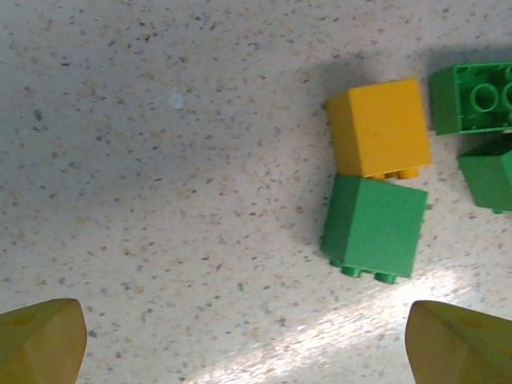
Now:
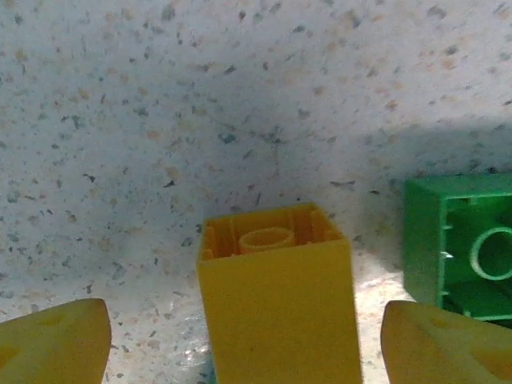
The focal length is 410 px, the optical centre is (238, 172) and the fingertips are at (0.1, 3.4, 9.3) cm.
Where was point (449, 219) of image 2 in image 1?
[459, 77]
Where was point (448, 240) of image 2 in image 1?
[459, 89]
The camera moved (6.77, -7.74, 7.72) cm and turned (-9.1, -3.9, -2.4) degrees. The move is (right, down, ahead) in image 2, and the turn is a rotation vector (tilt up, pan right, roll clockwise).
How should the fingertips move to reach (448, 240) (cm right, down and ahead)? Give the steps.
Match in image 1: (459, 89)
Lens distortion: small
Without the rotation = (459, 89) rotated by (9.1, 3.9, 2.4) degrees = (513, 24)
Parallax in y = 24 - 240 = -216 px
Pixels from centre = 24 - 172 = -148 px
Depth = (focal length · move down - pixels from centre · move ahead) / parallax = (410 · (-7.74) - (-148) · 7.72) / (-216) = (-3173.4 - (-1142.56)) / (-216) = -2030.84 / (-216) = 9.4 cm
Right of the camera = (x - centre x) · depth / focal length = (448 - 238) · 9.4 / 410 = 4.8 cm
Down from the camera = (y - centre y) · depth / focal length = (240 - 172) · 9.4 / 410 = 1.6 cm
Offset = (right, down, depth) - fingertips = (4.8, 1.6, 9.4) - (0.1, 3.4, 9.3) = (4.7, -1.8, 0.1) cm
Would closing now pinch that exact spot? maybe
